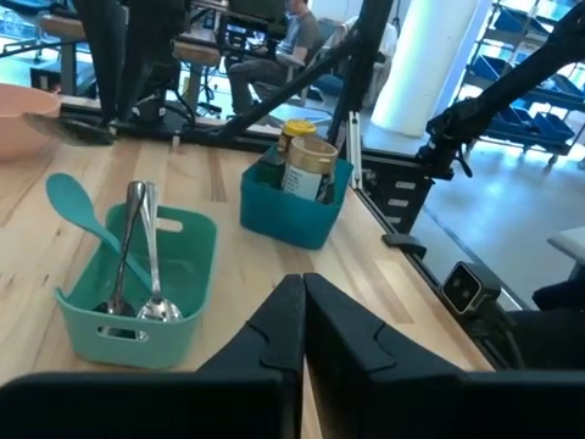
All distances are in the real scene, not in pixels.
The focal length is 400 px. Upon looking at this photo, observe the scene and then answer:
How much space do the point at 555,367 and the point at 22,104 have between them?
106.3 cm

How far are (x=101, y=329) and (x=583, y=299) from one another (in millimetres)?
1012

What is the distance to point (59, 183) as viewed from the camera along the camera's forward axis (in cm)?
34.7

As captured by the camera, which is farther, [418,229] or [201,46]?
[418,229]

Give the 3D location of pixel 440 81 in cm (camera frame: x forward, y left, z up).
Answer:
(366.4, -134.1, 125.8)

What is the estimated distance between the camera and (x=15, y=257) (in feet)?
1.160

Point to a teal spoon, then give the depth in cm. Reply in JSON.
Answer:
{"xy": [78, 209], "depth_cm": 35.2}

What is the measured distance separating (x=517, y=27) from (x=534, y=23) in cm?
15.5

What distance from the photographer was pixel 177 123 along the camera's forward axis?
0.714 m

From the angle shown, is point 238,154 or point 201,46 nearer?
point 238,154

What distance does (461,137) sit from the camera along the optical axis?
2.709ft

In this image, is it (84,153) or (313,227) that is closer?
(313,227)

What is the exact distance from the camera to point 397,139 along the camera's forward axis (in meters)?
3.893

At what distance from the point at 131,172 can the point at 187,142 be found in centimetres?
17.3

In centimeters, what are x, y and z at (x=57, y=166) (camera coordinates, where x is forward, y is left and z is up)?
(52.5, 32.4, 7.3)

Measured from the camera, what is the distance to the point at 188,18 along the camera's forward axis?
0.791 feet

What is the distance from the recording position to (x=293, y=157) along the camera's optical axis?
474mm

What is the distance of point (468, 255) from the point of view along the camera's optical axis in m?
2.406
